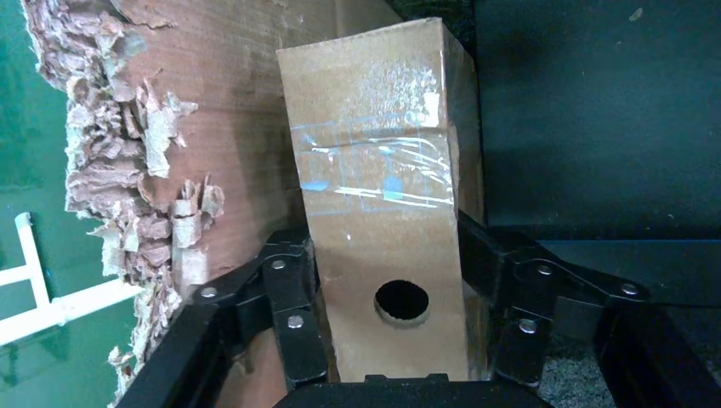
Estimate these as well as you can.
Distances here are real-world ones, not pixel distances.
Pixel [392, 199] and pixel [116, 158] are 8.1 cm apart.
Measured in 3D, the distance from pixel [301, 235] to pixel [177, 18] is 8.1 cm.
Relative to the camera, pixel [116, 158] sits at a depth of 9.5 cm.
